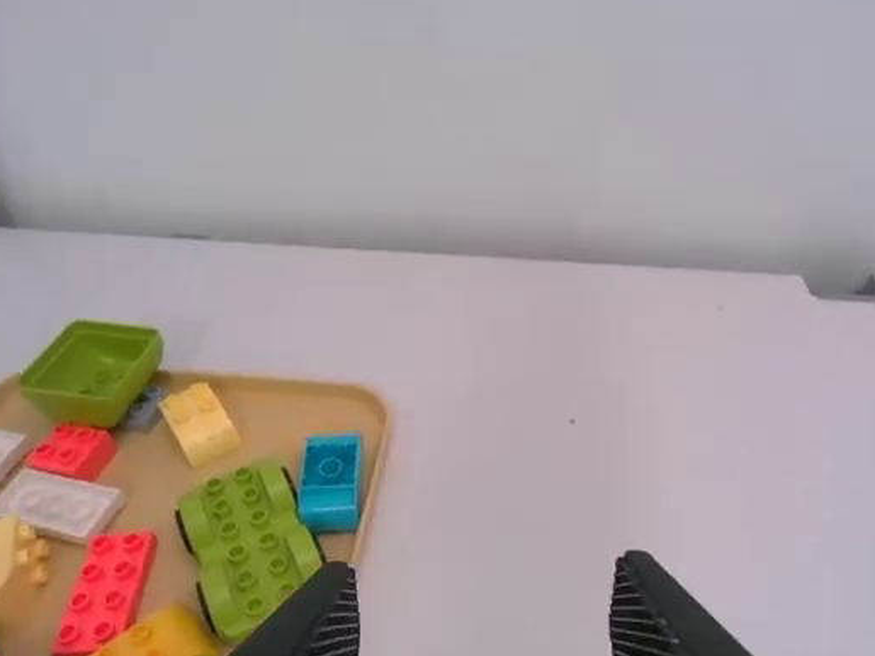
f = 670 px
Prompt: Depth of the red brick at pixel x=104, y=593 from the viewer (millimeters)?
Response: Roughly 331 millimeters from the viewpoint.

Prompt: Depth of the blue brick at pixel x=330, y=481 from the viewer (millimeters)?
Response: Roughly 369 millimeters from the viewpoint.

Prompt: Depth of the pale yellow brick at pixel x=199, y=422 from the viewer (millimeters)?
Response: Roughly 402 millimeters from the viewpoint.

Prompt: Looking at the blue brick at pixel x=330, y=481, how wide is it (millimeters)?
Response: Probably around 33 millimeters.

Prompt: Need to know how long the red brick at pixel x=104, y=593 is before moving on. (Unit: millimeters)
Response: Approximately 61 millimeters.

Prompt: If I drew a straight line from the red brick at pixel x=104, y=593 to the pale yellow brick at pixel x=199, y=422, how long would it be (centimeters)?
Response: Estimated: 10.8 centimeters.

